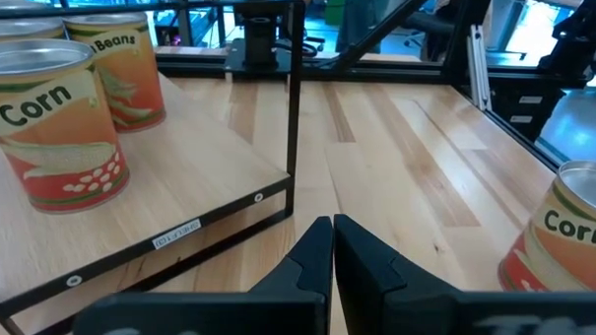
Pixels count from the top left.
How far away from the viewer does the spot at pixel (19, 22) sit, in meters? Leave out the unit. 0.241
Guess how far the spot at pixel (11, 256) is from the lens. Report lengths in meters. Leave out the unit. 0.189
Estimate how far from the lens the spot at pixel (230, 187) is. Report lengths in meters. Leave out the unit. 0.253
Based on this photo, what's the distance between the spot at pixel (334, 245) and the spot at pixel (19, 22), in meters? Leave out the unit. 0.296
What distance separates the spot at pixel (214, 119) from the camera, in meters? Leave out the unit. 0.344
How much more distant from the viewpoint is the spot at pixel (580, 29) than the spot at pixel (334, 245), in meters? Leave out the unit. 0.486
